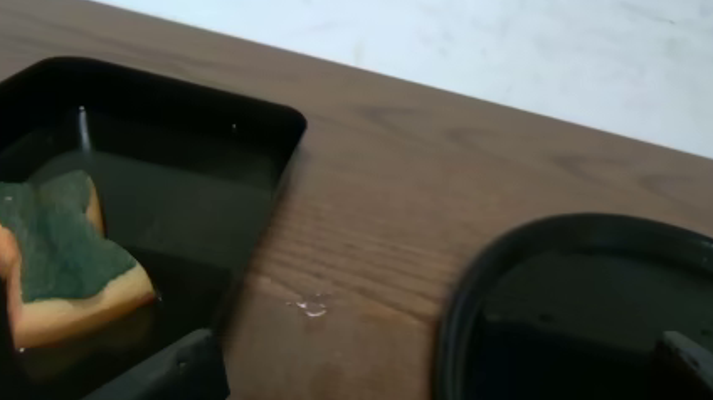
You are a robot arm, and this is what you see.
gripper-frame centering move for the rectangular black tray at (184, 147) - 18.3 centimetres to the left, 8.8 centimetres down
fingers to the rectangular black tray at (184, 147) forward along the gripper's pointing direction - 29.1 centimetres
